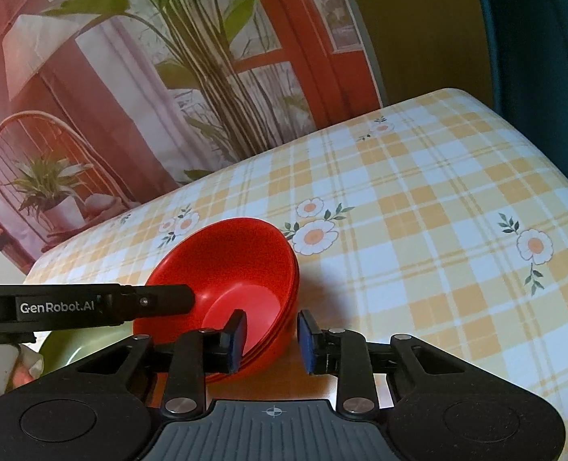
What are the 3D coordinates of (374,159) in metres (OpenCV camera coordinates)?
(0.091, -0.072, 0.290)

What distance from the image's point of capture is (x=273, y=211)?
29.7 cm

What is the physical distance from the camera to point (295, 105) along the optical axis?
41.3cm

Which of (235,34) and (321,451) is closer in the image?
(321,451)

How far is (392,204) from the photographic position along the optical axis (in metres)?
0.238

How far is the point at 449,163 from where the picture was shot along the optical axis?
243 mm

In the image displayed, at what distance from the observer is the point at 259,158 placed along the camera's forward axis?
0.398m

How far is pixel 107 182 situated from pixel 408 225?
558 mm

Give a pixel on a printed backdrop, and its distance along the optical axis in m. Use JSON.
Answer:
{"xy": [122, 84], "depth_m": 0.393}

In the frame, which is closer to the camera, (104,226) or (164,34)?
(164,34)

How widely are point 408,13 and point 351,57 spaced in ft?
0.374

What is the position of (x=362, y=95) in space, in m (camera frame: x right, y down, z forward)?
(0.114, -0.194, 0.395)

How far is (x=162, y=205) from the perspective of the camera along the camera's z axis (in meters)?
0.419

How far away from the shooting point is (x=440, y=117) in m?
0.299

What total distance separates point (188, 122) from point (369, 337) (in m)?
0.417

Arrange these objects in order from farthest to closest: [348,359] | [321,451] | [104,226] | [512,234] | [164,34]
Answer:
[104,226], [164,34], [512,234], [348,359], [321,451]

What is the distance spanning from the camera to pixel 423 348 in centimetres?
7.8

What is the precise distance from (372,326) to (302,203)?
0.473ft
